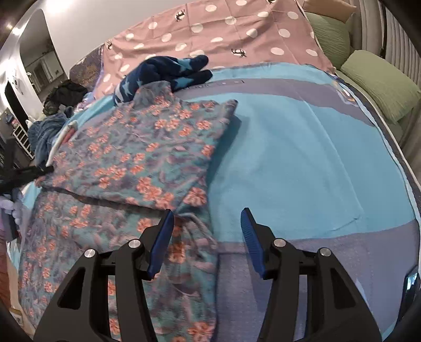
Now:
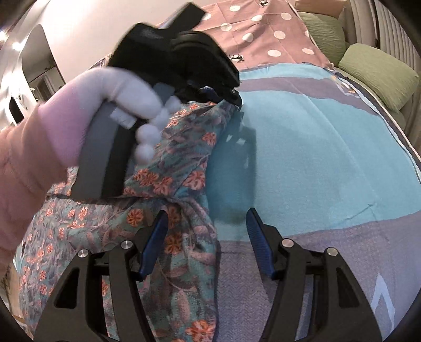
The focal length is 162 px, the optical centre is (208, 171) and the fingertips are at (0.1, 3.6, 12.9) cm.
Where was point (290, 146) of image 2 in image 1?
[287, 156]
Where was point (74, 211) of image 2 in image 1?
[76, 207]
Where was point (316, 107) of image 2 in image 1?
[315, 116]
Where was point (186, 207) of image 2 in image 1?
[188, 221]
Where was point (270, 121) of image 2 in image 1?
[269, 129]
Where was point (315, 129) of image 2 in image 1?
[312, 140]
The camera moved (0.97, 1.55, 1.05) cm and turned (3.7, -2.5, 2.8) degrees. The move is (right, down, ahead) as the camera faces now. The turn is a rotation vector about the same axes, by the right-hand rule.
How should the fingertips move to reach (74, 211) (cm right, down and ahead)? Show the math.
In image 1: (76, 207)
Lens distortion: too large to triangulate
Depth ≈ 16.7 cm
Right of the camera ≈ -19.0 cm
Down from the camera ≈ 5.7 cm
Offset = (right, down, depth) - fingertips = (-19.0, 5.7, 16.7) - (0.1, 3.6, 12.9) = (-19.1, 2.1, 3.8) cm
Between the fingers? no
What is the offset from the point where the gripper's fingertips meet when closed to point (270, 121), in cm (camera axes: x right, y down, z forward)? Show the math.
In image 1: (269, 129)
Lens distortion: too large to triangulate
Depth ≈ 18.7 cm
Right of the camera ≈ 7.9 cm
Down from the camera ≈ -6.3 cm
Offset = (right, down, depth) - fingertips = (7.9, -6.3, 18.7) - (0.1, 3.6, 12.9) = (7.8, -9.9, 5.8) cm
Between the fingers? no
